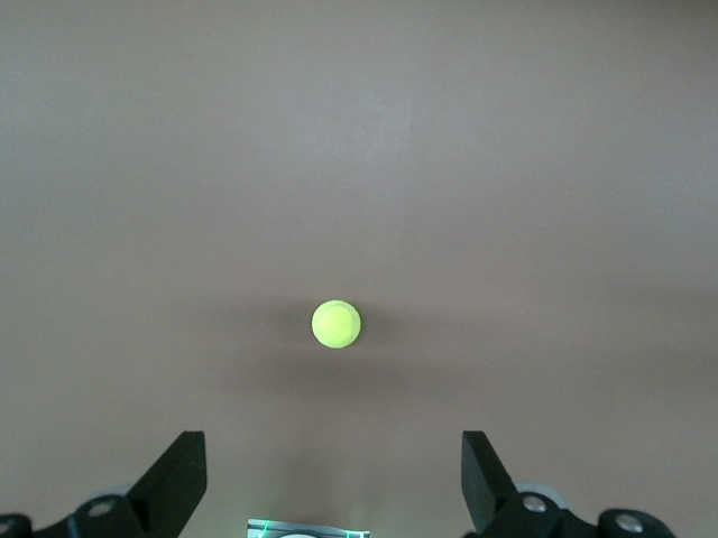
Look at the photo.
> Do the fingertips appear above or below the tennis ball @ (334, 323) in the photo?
below
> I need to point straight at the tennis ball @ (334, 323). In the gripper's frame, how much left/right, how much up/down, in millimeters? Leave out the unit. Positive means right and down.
(-27, 38)
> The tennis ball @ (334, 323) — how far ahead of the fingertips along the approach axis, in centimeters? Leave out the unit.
40.5
